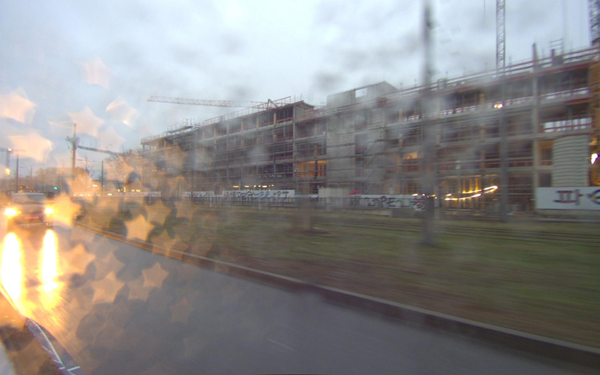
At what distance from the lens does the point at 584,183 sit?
28.6 m

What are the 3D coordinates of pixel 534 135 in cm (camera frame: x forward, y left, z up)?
(3626, -2776, 572)

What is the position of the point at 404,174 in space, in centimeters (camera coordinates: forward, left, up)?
(4612, -1617, 168)

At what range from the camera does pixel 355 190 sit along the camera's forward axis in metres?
49.9

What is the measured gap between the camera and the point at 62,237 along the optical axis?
10581 mm

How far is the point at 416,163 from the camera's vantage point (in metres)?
43.4

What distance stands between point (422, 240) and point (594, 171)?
33138mm

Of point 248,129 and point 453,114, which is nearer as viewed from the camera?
point 453,114

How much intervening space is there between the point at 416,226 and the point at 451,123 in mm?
34218

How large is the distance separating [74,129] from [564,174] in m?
52.5

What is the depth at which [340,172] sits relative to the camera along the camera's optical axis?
5385 cm

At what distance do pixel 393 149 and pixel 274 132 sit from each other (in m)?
24.8

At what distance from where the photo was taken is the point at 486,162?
3958 cm

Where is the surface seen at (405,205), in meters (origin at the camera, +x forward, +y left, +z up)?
(41.01, -14.49, -2.41)

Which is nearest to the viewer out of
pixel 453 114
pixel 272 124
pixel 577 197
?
pixel 577 197

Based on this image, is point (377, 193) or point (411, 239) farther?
point (377, 193)

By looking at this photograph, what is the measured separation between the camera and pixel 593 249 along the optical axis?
909 centimetres

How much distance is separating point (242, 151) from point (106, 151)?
35011 mm

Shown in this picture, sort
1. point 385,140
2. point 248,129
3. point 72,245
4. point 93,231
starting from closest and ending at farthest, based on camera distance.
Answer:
point 72,245
point 93,231
point 385,140
point 248,129

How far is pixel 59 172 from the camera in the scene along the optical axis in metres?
39.3

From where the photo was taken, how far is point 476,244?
392 inches

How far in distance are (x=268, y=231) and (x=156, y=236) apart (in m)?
4.22

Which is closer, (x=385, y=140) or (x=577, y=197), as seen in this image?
(x=577, y=197)
